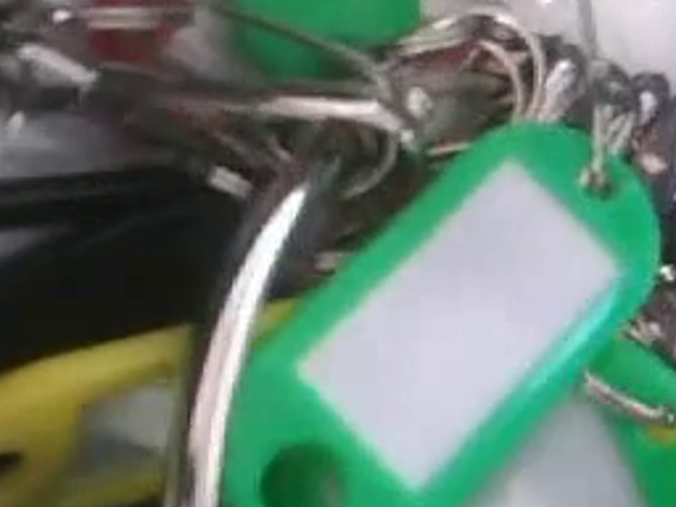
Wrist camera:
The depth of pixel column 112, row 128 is 5.2 in.
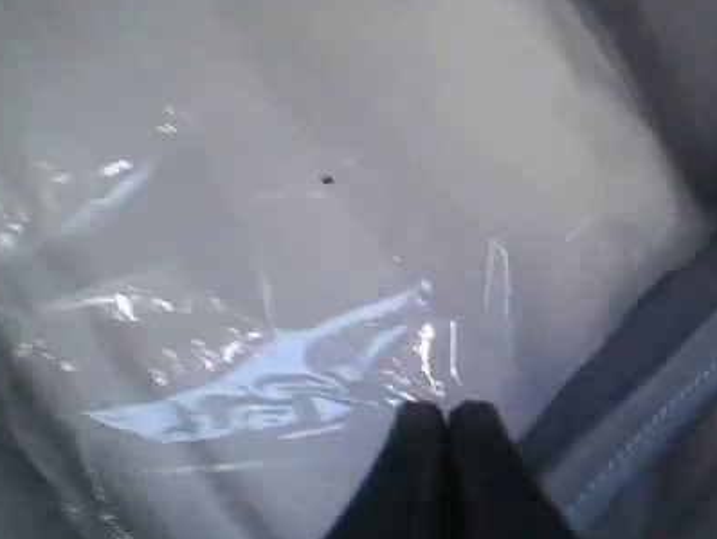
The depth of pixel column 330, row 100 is 10.6 in.
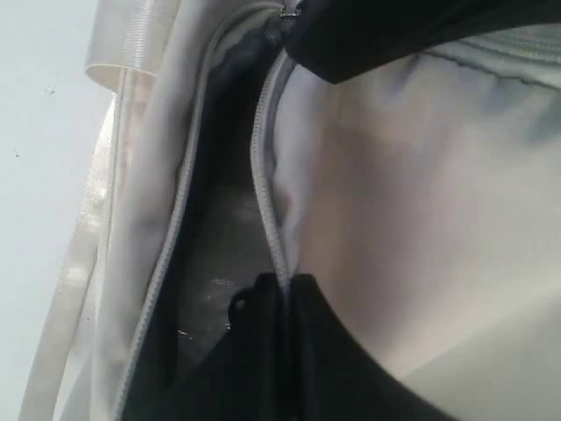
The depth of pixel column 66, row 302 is 11.1 in.
